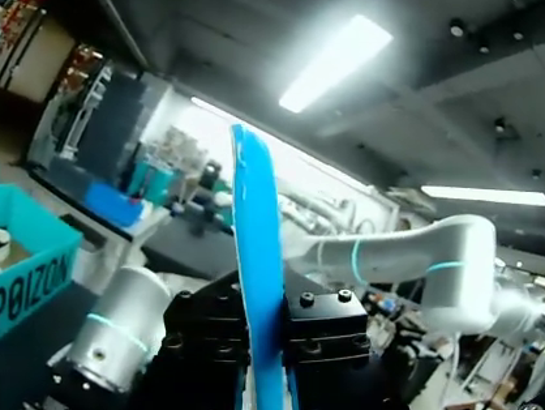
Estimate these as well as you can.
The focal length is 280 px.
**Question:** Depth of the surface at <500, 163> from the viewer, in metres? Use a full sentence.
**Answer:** The surface at <500, 163> appears at a camera distance of 3.22 metres.

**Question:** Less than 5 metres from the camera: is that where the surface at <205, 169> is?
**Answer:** no

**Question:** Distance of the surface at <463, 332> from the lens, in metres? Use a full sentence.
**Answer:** Measured from the camera, the surface at <463, 332> is 0.32 metres away.

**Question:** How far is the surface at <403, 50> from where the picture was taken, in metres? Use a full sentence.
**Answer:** The distance between the lens and the surface at <403, 50> is 2.56 metres.

